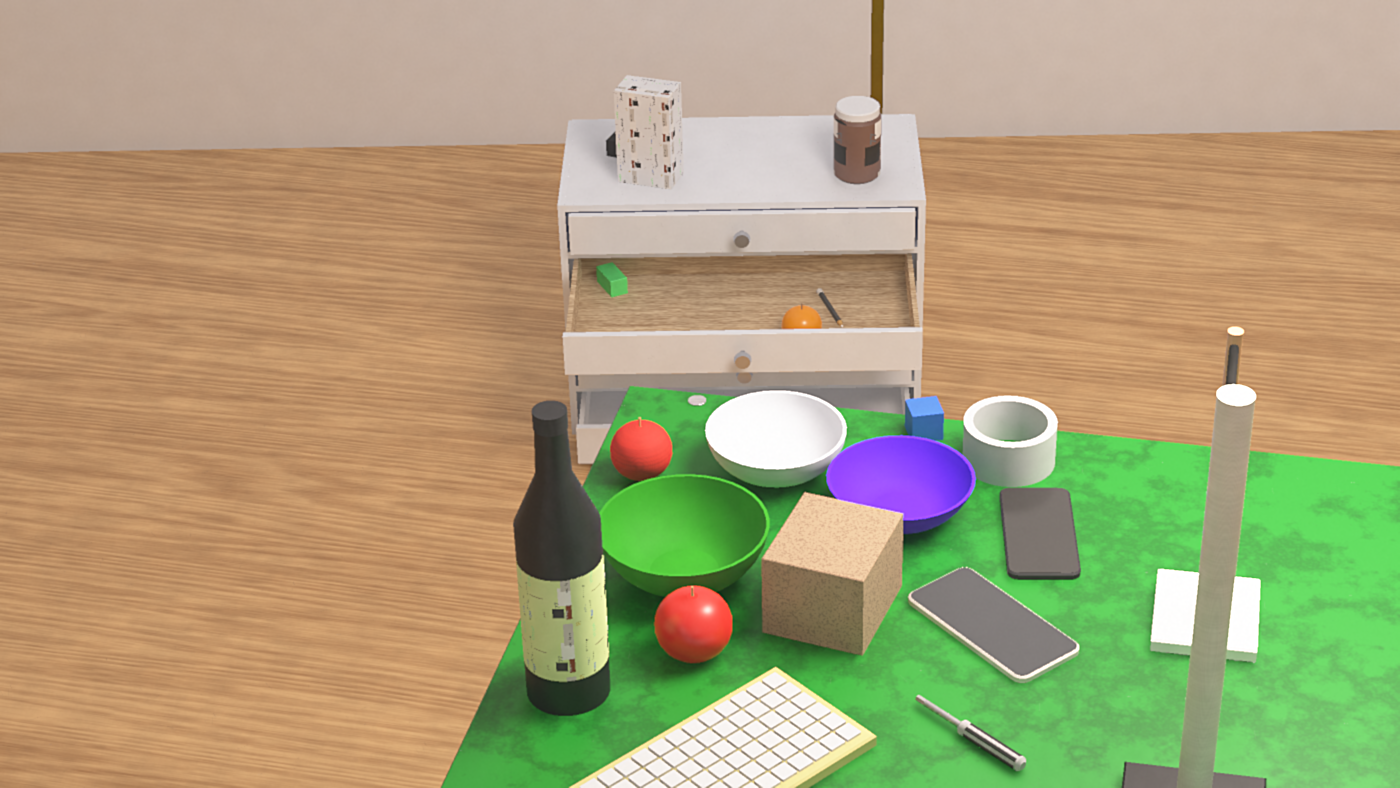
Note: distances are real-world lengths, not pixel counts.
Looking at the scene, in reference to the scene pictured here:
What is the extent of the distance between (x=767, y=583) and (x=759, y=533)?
0.357ft

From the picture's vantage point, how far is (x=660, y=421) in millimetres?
2638

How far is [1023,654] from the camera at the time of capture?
228.5 cm

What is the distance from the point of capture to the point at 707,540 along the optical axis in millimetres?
2446

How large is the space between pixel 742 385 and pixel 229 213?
1.31 m

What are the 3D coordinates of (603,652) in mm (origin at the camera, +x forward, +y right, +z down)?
(2230, -86, 229)

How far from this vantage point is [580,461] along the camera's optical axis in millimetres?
4196

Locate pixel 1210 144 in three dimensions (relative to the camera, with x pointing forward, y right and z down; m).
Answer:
(5.135, 1.042, -0.509)

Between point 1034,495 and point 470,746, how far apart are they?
2.097ft

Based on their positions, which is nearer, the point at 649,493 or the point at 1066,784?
the point at 1066,784

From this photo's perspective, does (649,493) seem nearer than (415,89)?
Yes

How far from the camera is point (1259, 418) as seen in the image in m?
4.29

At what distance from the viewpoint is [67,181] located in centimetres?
512.7

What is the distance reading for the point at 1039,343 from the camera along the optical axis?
4.51 m

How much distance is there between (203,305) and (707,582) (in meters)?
2.57

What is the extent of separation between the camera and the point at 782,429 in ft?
8.52

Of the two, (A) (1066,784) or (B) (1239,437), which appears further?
(A) (1066,784)
